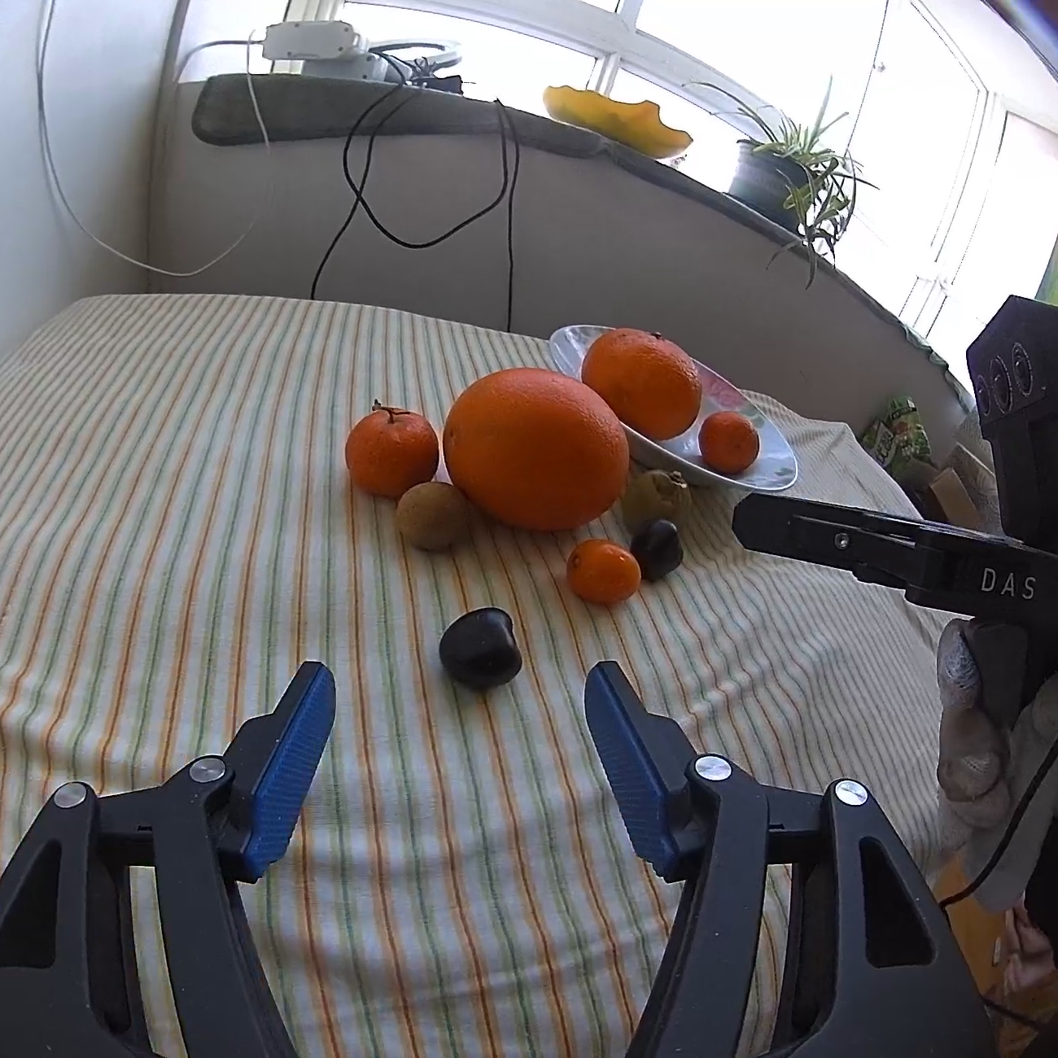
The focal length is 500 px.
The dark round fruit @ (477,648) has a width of 2 centimeters.
